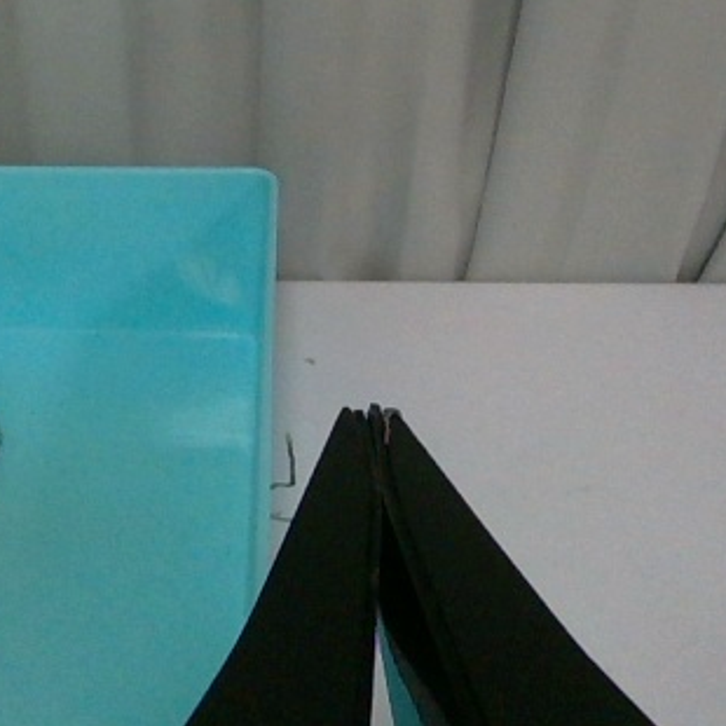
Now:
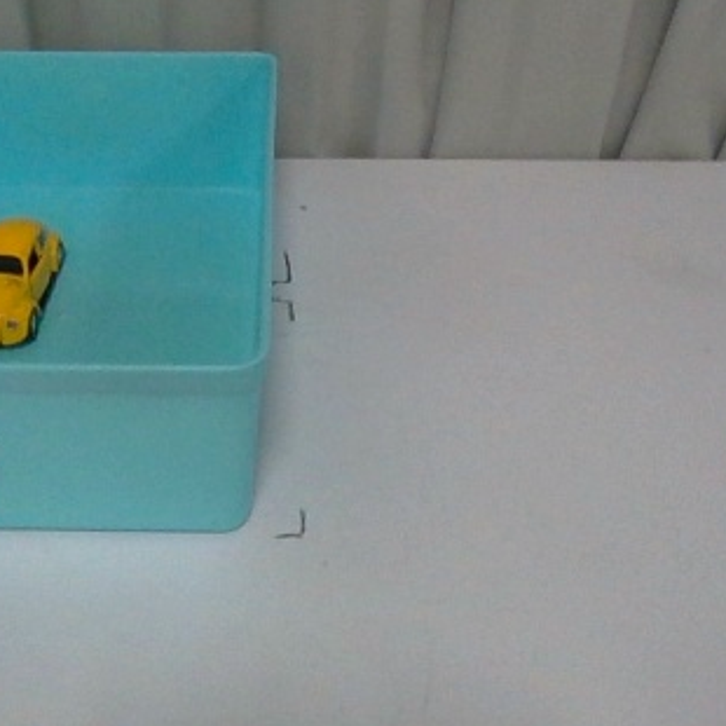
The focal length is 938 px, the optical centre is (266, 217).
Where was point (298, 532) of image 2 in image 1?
hidden
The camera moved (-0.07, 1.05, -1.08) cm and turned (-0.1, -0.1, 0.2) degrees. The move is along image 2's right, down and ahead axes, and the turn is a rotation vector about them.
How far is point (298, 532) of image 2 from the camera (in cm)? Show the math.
In image 1: hidden, so can't triangulate
Depth by eye ≈ 40.4 cm
